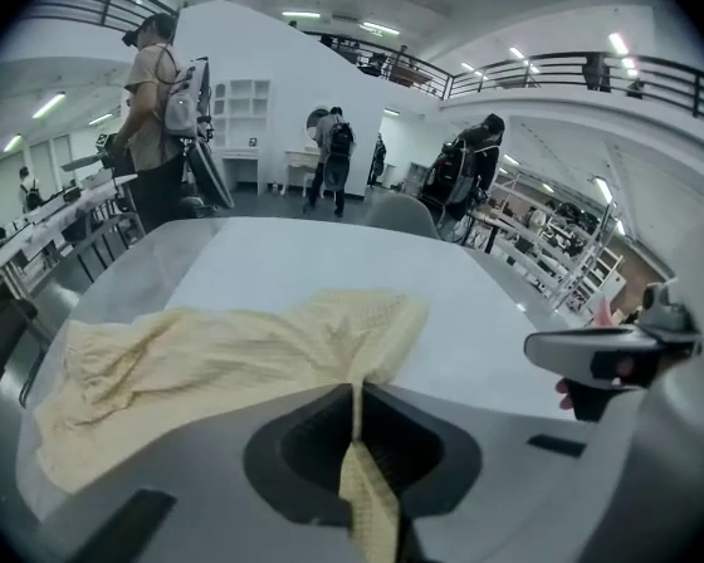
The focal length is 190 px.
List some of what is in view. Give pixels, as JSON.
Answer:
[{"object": "railed balcony", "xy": [577, 74]}]

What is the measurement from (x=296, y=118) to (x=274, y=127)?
38.7 centimetres

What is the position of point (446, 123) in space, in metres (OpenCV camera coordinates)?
(2.586, -4.405, 4.097)

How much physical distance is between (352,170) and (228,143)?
2299 mm

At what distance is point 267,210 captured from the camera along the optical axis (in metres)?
2.44

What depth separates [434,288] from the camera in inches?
14.89

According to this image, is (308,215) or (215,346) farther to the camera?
(308,215)

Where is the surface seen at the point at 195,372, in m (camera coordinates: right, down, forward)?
(-0.152, 0.087, 0.143)

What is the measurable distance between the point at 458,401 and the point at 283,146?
3.89 meters

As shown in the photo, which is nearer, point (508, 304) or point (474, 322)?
point (474, 322)

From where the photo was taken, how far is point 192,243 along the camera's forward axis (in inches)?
13.06

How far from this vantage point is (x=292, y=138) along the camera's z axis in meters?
2.81

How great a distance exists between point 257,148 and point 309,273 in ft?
11.27

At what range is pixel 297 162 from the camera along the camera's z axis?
111.37 inches

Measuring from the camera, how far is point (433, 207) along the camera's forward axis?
1.28 meters

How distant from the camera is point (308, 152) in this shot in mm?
2772

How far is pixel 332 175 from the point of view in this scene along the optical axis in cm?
228.8

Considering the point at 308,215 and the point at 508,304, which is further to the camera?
the point at 308,215
